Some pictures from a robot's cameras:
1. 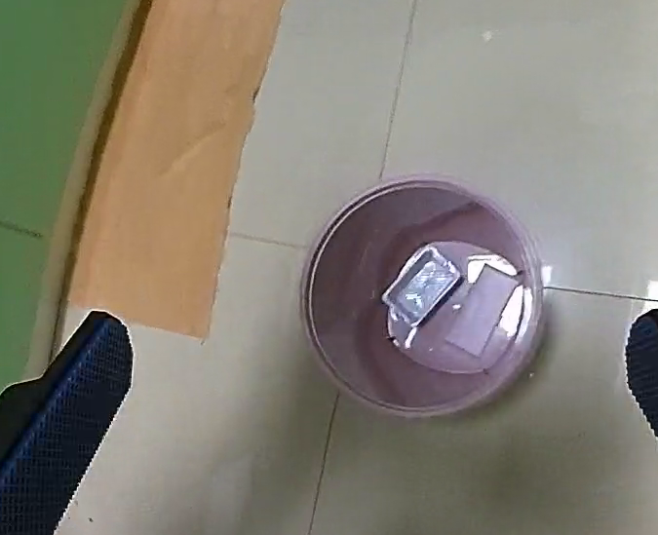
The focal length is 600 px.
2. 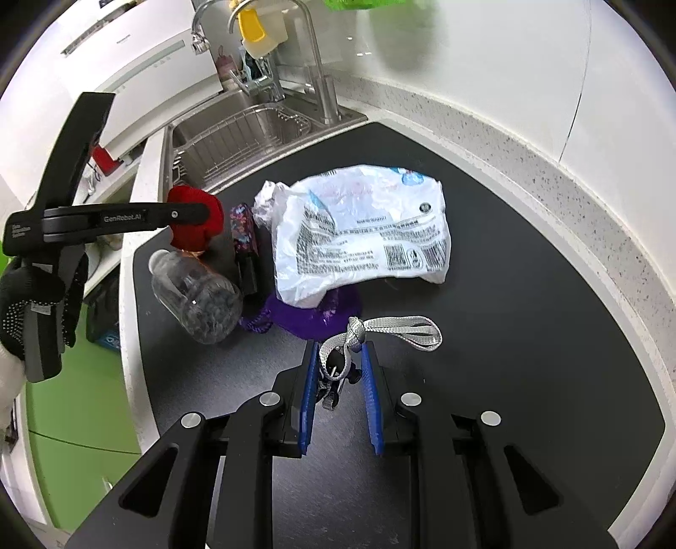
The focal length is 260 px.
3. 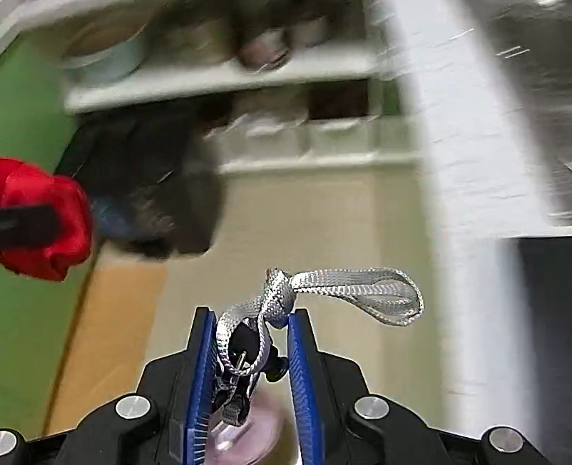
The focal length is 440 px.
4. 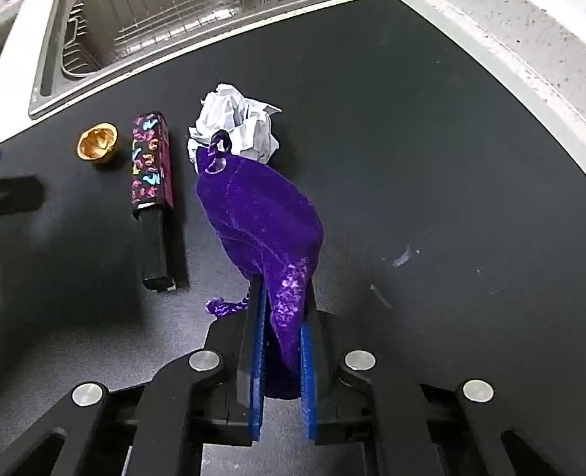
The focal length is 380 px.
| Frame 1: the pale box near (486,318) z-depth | 576 mm. |
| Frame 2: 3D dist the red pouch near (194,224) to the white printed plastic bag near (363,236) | 144 mm. |
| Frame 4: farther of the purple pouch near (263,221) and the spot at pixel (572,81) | The spot at pixel (572,81). |
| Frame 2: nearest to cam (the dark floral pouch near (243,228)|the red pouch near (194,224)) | The red pouch. |
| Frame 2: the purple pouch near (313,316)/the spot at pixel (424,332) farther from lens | The purple pouch near (313,316). |
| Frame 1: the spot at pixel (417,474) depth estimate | 690 mm. |
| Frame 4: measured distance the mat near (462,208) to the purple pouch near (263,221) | 156 mm. |
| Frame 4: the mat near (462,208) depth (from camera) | 212 mm. |
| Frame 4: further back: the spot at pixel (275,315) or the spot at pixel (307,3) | The spot at pixel (307,3). |
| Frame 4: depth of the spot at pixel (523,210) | 207 mm. |
